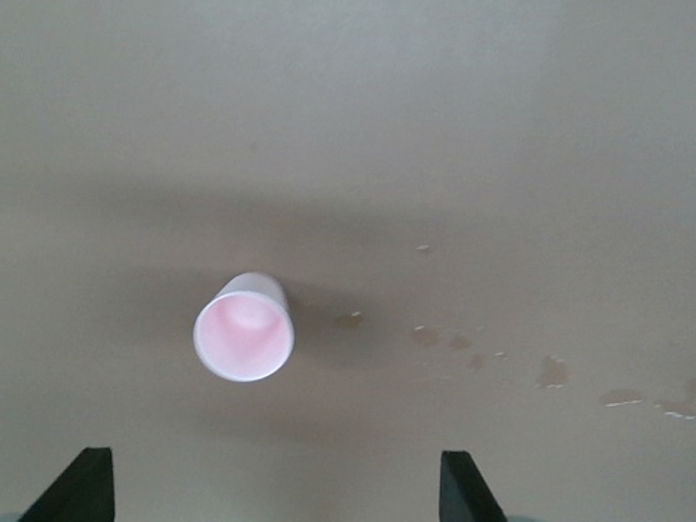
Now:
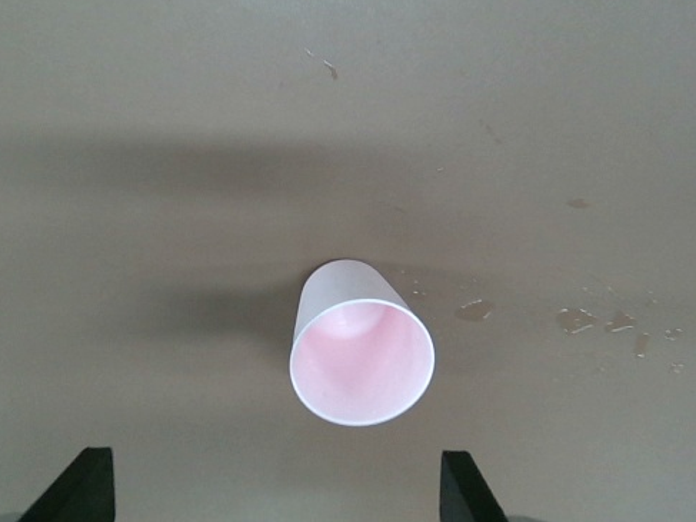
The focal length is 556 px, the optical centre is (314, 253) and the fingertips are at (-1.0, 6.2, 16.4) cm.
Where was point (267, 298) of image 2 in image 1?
[198, 295]
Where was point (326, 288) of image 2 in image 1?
[232, 285]
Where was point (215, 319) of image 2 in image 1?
[159, 308]
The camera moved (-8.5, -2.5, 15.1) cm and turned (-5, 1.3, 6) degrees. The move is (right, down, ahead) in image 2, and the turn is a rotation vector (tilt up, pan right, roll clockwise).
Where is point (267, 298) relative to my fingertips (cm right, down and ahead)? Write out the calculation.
In image 1: (198, 295)
Lens distortion: small
Corrected for the turn = (198, 295) rotated by (5, -1.3, -6) degrees = (188, 259)
Disparity in x = 188 − 267 = -79 px
Pixels from centre = 188 − 314 = -126 px
Depth = (focal length × move right − pixels from centre × move ahead) / disparity = (556 × (-8.5) − (-126) × 15.1) / (-79) = (-4726 − (-1902.6)) / (-79) = -2823.4 / (-79) = 35.7 cm
Right of the camera = (x − centre x) × depth / focal length = (267 − 314) × 35.7 / 556 = -3.0 cm
Down from the camera = (y − centre y) × depth / focal length = (298 − 253) × 35.7 / 556 = 2.9 cm
Offset = (right, down, depth) − fingertips = (-3.0, 2.9, 35.7) − (-1.0, 6.2, 16.4) = (-2.0, -3.3, 19.3) cm
If I closed now, would that point be between the fingertips? no
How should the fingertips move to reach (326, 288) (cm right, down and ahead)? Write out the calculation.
In image 1: (232, 285)
Lens distortion: small
Corrected for the turn = (232, 285) rotated by (5, -1.3, -6) degrees = (221, 246)
Disparity in x = 221 − 326 = -105 px
Pixels from centre = 221 − 314 = -93 px
Depth = (focal length × move right − pixels from centre × move ahead) / disparity = (556 × (-8.5) − (-93) × 15.1) / (-105) = (-4726 − (-1404.3)) / (-105) = -3321.7 / (-105) = 31.6 cm
Right of the camera = (x − centre x) × depth / focal length = (326 − 314) × 31.6 / 556 = 0.7 cm
Down from the camera = (y − centre y) × depth / focal length = (288 − 253) × 31.6 / 556 = 2.0 cm
Offset = (right, down, depth) − fingertips = (0.7, 2.0, 31.6) − (-1.0, 6.2, 16.4) = (1.7, -4.2, 15.2) cm
If I closed now, would that point be between the fingertips? no
